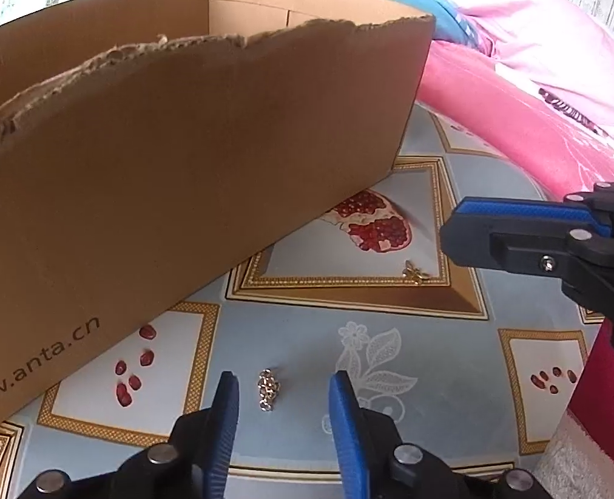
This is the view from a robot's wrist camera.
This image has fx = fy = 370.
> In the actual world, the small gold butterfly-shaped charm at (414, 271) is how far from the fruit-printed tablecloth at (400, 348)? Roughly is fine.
50 mm
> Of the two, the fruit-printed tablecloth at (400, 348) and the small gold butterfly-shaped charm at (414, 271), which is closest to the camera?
the fruit-printed tablecloth
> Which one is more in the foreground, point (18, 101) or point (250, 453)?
point (18, 101)
